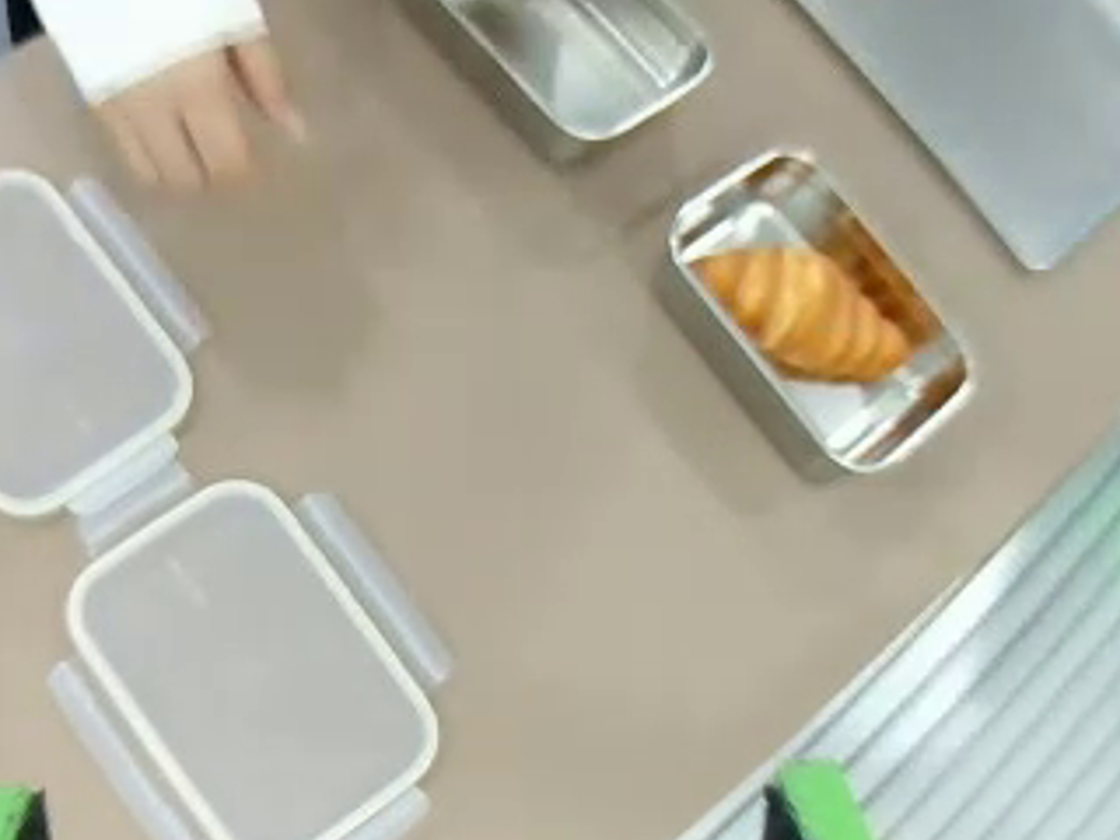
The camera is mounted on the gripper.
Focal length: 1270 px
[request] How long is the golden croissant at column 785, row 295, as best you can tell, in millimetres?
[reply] ~113 millimetres
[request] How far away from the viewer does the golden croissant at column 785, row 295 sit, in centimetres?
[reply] ~71.3 centimetres
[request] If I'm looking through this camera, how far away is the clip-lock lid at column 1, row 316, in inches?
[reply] ~26.3 inches
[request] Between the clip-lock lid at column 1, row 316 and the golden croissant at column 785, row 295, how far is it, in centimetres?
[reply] ~44.4 centimetres
